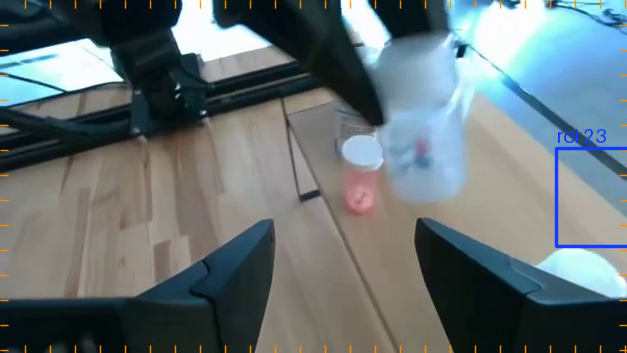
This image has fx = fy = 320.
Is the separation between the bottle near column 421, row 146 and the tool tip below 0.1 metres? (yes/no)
yes
